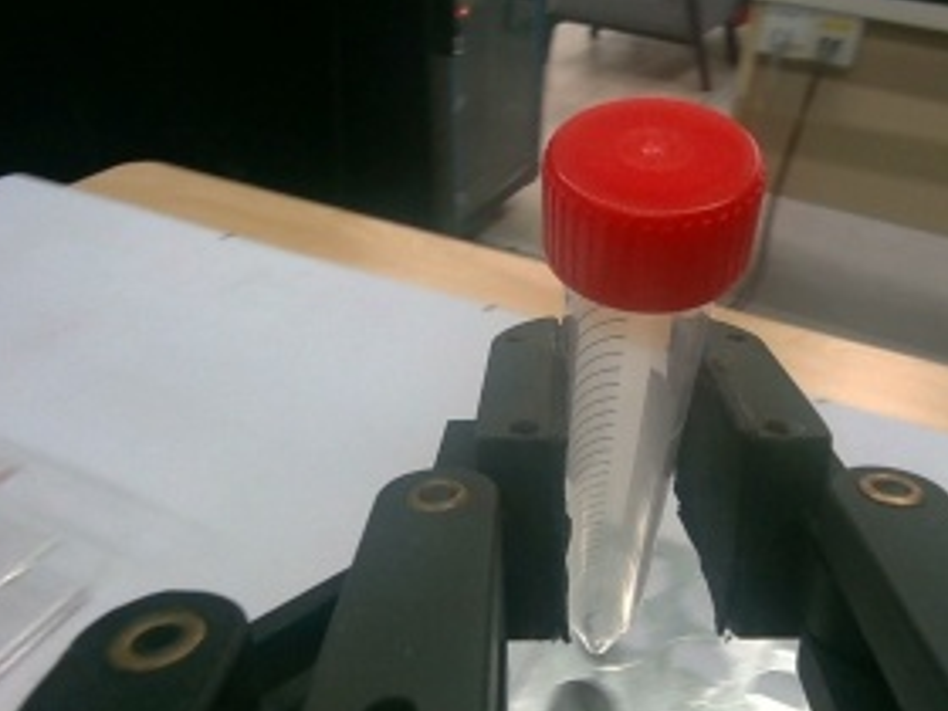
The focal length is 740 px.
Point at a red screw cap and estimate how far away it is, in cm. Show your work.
Location: (651, 160)
Endpoints: (543, 204), (760, 204)
Apparent size = 760 − 543 = 217 px
Real size ≈ 1.9 cm
Depth = focal length × real size / apparent size = 740 × 1.9 / 217 = 6.5 cm
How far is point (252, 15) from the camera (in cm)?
122.2
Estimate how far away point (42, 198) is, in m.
0.520
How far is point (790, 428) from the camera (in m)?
0.079
